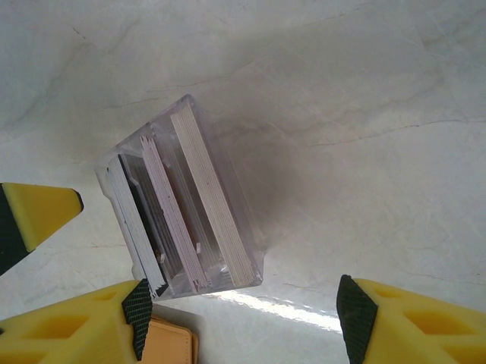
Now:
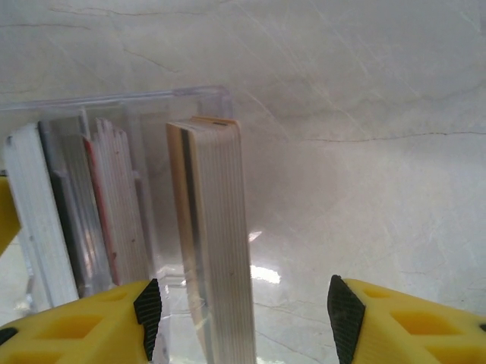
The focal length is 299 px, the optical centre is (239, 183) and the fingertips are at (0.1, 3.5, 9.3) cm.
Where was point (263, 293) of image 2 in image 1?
[295, 275]
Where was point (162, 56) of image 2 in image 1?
[210, 106]
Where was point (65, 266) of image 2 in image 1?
[147, 244]
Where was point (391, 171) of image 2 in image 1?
[380, 160]
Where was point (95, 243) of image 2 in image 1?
[163, 229]
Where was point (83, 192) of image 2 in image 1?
[150, 192]
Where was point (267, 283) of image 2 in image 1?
[297, 266]
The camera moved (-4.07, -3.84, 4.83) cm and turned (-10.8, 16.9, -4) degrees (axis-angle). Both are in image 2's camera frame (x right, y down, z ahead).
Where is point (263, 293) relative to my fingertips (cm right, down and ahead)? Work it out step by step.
Match in image 1: (295, 275)
Lens distortion: small
With the camera's turn undone = (295, 275) rotated by (10.8, -16.9, 4) degrees = (201, 216)
Disparity in y = 216 - 293 = -77 px
Pixels from centre = 216 - 183 = 33 px
Depth = (focal length × move down - pixels from centre × move ahead) / disparity = (299 × (-3.84) - 33 × 4.83) / (-77) = (-1148.16 - 159.39) / (-77) = -1307.55 / (-77) = 17.0 cm
Right of the camera = (x - centre x) × depth / focal length = (263 - 239) × 17.0 / 299 = 1.4 cm
Down from the camera = (y - centre y) × depth / focal length = (293 - 183) × 17.0 / 299 = 6.3 cm
Offset = (right, down, depth) - fingertips = (1.4, 6.3, 17.0) - (0.1, 3.5, 9.3) = (1.3, 2.8, 7.7) cm
Is that point where the fingertips would close? no
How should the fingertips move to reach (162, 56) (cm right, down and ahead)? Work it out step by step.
Match in image 1: (210, 106)
Lens distortion: small
With the camera's turn undone = (210, 106) rotated by (10.8, -16.9, 4) degrees = (118, 27)
Disparity in x = 118 - 162 = -44 px
Pixels from centre = 118 - 239 = -121 px
Depth = (focal length × move right - pixels from centre × move ahead) / disparity = (299 × (-4.07) - (-121) × 4.83) / (-44) = (-1216.93 - (-584.43)) / (-44) = -632.5 / (-44) = 14.4 cm
Right of the camera = (x - centre x) × depth / focal length = (162 - 239) × 14.4 / 299 = -3.7 cm
Down from the camera = (y - centre y) × depth / focal length = (56 - 183) × 14.4 / 299 = -6.1 cm
Offset = (right, down, depth) - fingertips = (-3.7, -6.1, 14.4) - (0.1, 3.5, 9.3) = (-3.8, -9.6, 5.1) cm
Is that point where the fingertips would close? no
